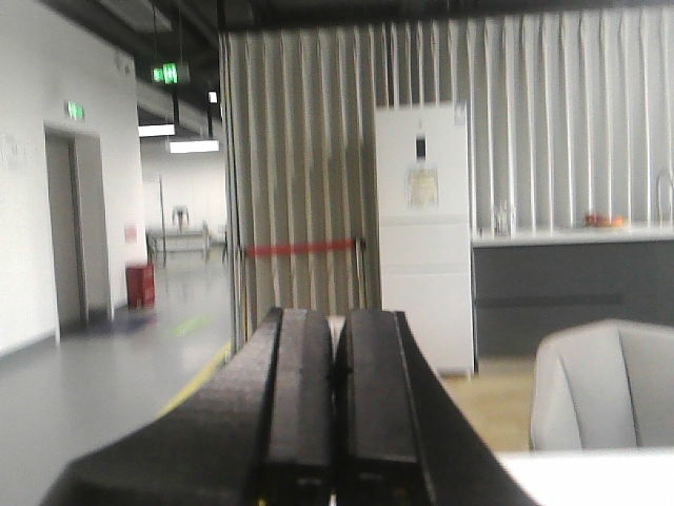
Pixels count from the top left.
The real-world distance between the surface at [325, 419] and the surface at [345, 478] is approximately 1.1 cm.
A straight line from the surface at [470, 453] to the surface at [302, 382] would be 3.1 cm long.
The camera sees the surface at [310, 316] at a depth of 11.5 cm.
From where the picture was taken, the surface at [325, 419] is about 8.2 cm away.
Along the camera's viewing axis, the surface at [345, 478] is 7.2 cm out.
